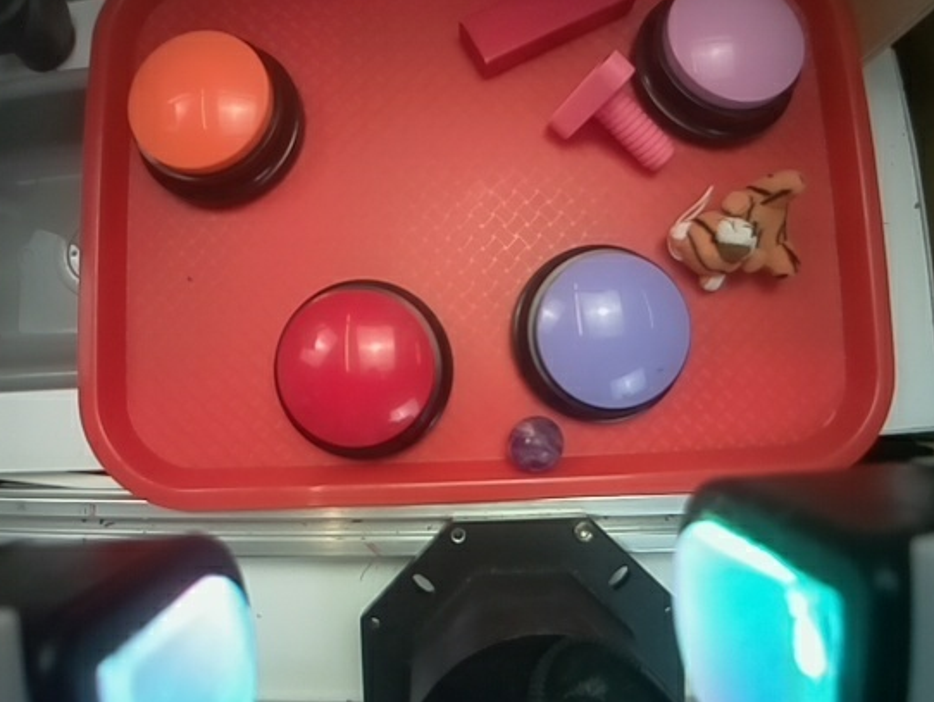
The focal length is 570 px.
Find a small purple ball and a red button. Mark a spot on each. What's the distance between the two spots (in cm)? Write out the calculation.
Small purple ball: at (536, 444), depth ~ 27.4 cm
Red button: at (361, 368), depth ~ 25.3 cm
Gap in the image plane ~ 8.8 cm
Depth gap = 27.4 - 25.3 = 2.1 cm
Total distance = sqrt(gap in the image plane**2 + depth gap**2) = sqrt(8.8**2 + 2.1**2) = 9.0 cm
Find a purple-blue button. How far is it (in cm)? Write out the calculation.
Pixel: (607, 332)
Edge pixels: (541, 394), (665, 270)
Apparent size = sqrt((665 - 541)**2 + (394 - 270)**2) = 175 px
True size ~ 8.2 cm
Distance = focal length * true size / apparent size = 570 * 8.2 / 175 = 26.7 cm
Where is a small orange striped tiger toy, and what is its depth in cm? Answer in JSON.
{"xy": [743, 230], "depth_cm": 26.1}
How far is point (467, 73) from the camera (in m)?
0.300
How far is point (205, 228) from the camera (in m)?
0.294
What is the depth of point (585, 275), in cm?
26.3
